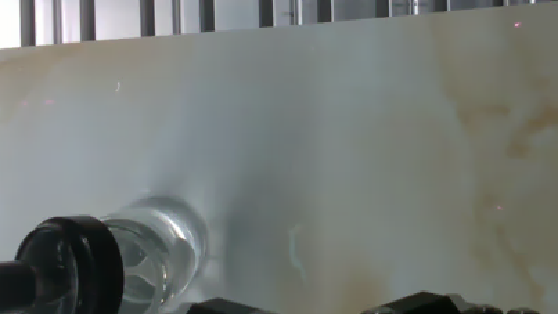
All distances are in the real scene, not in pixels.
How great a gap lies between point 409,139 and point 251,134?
108mm

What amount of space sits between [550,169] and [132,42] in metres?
0.298

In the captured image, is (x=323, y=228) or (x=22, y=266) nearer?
(x=22, y=266)

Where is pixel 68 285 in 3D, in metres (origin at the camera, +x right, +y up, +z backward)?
(-0.102, -0.062, -0.319)

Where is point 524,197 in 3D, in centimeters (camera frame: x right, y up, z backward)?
(16.8, -2.8, -41.9)

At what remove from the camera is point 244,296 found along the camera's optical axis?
17.11 inches

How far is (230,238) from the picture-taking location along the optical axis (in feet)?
1.423

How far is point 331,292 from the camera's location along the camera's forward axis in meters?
0.431

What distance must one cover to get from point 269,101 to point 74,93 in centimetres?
13.1

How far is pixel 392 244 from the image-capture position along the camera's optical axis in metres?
0.427

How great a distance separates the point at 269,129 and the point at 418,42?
0.390 feet

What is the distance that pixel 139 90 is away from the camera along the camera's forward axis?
17.05 inches

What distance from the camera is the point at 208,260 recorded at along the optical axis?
0.435 metres

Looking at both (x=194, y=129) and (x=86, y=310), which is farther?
(x=194, y=129)

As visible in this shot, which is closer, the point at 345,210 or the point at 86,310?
the point at 86,310

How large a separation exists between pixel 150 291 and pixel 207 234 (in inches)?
3.83

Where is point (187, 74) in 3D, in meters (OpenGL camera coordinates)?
(-0.062, 0.057, -0.431)

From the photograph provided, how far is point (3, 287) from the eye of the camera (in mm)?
303

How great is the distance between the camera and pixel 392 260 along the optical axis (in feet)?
1.402

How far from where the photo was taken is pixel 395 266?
1.403 ft

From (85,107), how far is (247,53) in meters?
0.115
